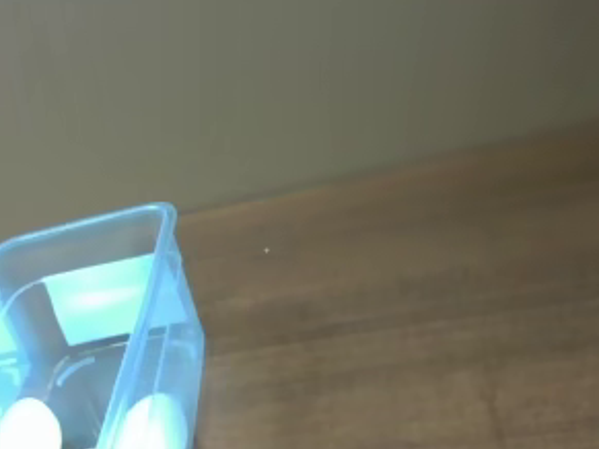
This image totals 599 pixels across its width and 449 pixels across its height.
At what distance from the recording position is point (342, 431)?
0.35 metres

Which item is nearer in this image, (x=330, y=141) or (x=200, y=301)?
(x=200, y=301)

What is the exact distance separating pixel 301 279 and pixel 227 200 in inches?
7.15

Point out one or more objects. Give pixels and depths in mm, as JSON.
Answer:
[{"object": "plain wall", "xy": [221, 15], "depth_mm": 564}]

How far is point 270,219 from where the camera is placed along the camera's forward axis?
59.2 centimetres

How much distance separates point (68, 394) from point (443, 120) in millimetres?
392

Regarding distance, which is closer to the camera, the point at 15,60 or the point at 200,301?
the point at 200,301

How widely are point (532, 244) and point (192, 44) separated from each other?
1.056ft

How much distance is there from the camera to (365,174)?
0.63 meters

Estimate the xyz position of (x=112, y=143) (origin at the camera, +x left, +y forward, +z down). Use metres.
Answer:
(0.176, 0.618, -0.076)

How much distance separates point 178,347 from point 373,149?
0.31 metres

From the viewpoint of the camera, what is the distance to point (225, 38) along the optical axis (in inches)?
22.60

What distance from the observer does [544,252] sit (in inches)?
17.86

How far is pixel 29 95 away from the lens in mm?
596

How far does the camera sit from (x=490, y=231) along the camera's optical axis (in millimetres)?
490

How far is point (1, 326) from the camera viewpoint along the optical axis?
437 millimetres

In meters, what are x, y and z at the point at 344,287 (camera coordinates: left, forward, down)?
(-0.031, 0.471, 0.044)

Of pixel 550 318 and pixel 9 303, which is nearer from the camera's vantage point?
pixel 550 318
